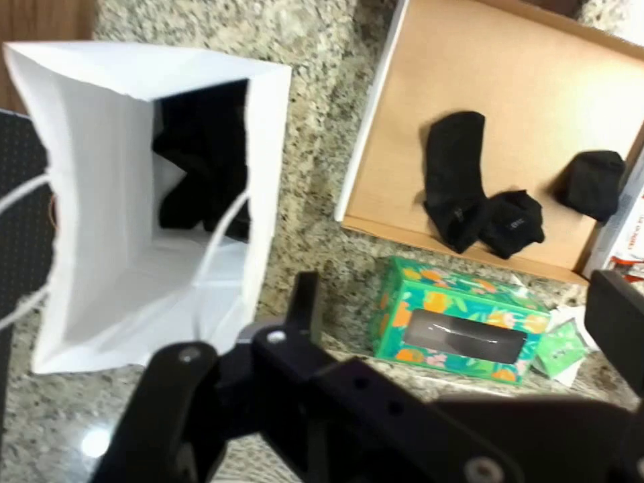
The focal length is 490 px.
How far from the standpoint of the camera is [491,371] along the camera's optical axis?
0.69 m

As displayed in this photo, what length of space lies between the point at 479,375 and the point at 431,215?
239 mm

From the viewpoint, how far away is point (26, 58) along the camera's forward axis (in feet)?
1.00

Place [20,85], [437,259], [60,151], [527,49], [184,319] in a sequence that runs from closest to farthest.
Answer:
[20,85]
[60,151]
[184,319]
[527,49]
[437,259]

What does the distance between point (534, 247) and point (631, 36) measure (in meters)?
0.31

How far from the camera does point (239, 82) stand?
0.62 metres

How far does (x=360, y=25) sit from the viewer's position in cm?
61.1

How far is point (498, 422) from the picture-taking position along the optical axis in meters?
0.09

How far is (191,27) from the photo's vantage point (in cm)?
60.5

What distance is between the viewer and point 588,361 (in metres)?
0.81

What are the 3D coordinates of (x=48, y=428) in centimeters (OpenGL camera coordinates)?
(-34.3, -23.6, -65.4)

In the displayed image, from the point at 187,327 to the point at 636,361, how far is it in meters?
0.40

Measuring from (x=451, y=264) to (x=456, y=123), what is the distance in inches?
8.36

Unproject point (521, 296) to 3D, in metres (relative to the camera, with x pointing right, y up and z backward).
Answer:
(0.296, -0.081, -0.707)

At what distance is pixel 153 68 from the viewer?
1.070 ft

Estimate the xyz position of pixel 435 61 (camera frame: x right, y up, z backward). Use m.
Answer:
(0.146, 0.231, -0.621)

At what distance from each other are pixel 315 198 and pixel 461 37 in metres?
0.28

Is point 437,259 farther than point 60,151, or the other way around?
point 437,259

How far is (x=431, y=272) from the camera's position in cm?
69.2

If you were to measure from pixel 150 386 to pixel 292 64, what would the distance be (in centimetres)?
58.0

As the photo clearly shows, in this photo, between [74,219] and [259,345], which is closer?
[259,345]

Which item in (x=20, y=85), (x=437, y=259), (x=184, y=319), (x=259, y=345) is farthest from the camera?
(x=437, y=259)

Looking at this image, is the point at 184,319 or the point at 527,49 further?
the point at 527,49
